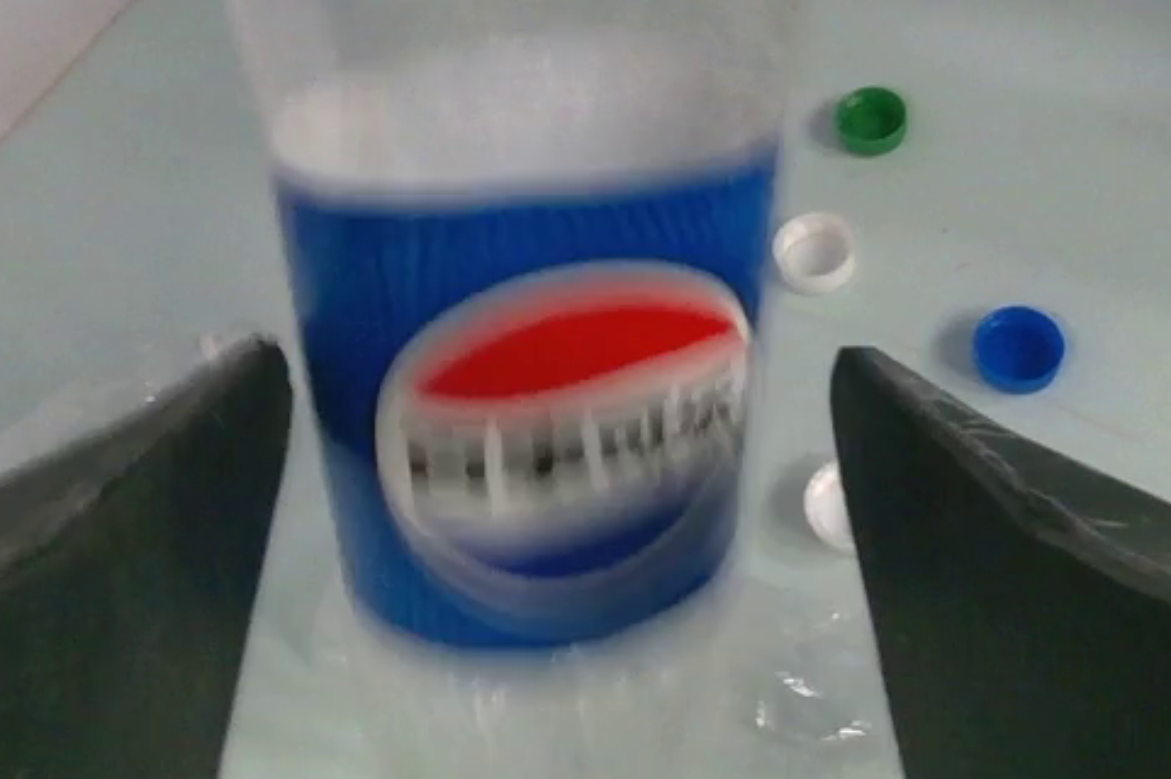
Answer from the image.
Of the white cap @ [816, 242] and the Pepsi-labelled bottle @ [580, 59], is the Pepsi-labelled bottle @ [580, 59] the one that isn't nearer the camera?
no
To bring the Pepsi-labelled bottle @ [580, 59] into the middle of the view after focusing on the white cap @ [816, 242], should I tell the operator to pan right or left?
left
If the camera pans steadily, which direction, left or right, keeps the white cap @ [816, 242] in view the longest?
right
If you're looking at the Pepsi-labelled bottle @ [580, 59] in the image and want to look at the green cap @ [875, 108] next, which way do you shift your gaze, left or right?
right
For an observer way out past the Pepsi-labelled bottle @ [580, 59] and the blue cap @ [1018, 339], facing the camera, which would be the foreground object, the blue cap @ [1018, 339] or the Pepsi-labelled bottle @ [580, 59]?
the blue cap
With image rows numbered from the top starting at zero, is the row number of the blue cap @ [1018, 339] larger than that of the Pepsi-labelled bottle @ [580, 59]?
yes
